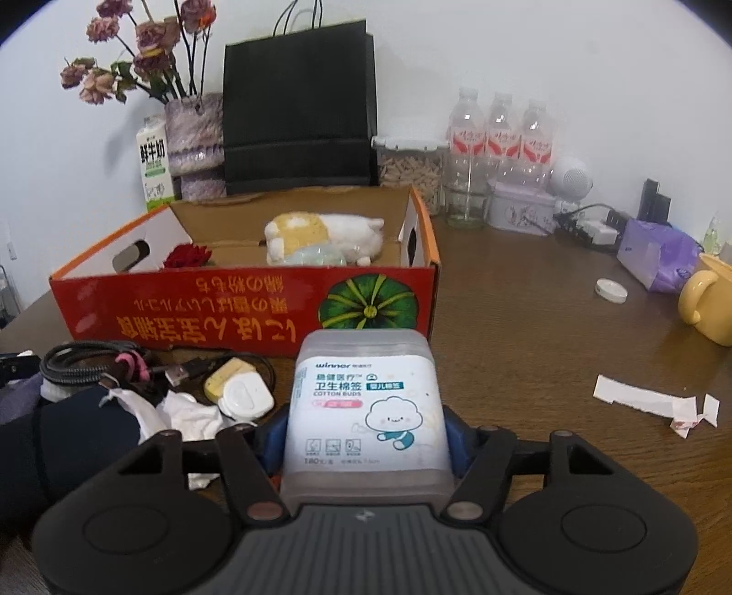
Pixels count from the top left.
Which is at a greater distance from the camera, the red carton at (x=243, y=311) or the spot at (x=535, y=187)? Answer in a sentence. As for the red carton at (x=243, y=311) and the spot at (x=535, y=187), the farther away is the spot at (x=535, y=187).
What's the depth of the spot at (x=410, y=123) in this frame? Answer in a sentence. The spot at (x=410, y=123) lies at roughly 53 cm from the camera.
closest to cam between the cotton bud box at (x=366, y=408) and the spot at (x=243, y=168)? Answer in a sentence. Between the cotton bud box at (x=366, y=408) and the spot at (x=243, y=168), the one closer to the camera is the cotton bud box at (x=366, y=408).
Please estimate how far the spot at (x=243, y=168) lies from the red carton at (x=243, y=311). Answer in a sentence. distance from the spot at (x=243, y=168) to the red carton at (x=243, y=311) is roughly 43 cm
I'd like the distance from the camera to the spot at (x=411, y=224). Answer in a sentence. The spot at (x=411, y=224) lies at roughly 34 cm from the camera.
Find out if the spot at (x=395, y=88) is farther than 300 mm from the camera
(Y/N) Y
